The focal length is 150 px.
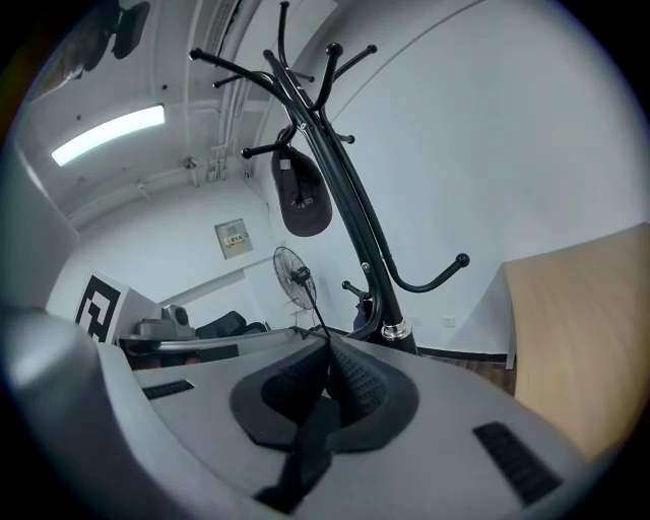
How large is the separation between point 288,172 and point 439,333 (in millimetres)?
1499

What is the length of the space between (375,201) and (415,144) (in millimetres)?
492

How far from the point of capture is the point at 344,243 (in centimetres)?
153.4

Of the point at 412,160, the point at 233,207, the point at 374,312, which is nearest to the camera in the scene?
the point at 374,312

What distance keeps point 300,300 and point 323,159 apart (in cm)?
197.0

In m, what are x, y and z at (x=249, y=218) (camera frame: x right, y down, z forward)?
(-1.353, -0.772, 2.486)

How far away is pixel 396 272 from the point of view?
0.223m

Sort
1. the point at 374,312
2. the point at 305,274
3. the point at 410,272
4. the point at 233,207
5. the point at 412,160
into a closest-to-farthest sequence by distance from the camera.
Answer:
the point at 374,312 → the point at 412,160 → the point at 410,272 → the point at 305,274 → the point at 233,207

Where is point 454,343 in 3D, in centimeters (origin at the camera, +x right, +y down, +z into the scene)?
(105.0, 66.5, 96.8)

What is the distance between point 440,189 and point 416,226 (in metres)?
0.289

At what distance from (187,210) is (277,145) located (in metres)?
2.799

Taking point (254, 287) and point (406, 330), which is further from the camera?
point (254, 287)

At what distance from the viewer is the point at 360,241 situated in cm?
21.3

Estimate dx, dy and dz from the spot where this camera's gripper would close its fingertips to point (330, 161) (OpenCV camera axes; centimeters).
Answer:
(1.3, -20.8, 10.6)

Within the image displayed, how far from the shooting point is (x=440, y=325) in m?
1.029

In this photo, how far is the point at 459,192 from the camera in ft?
2.251

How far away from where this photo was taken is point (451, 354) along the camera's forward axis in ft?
3.247

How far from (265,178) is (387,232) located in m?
2.289

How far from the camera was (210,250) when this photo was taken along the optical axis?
6.787 ft

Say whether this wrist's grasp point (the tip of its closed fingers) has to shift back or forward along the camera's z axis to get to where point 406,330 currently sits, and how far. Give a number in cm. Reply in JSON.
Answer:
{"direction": "forward", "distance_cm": 12.1}

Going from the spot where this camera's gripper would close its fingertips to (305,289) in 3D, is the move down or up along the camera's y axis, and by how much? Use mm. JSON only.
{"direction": "down", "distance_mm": 288}

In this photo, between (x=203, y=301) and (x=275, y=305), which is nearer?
(x=203, y=301)

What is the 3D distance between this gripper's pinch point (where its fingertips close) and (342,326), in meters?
2.234

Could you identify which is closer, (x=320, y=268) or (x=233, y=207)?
(x=320, y=268)

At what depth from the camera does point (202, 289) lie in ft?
6.416

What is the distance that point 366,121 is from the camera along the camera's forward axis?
891mm

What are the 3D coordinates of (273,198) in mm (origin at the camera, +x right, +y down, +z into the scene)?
(-866, -1055, 2348)
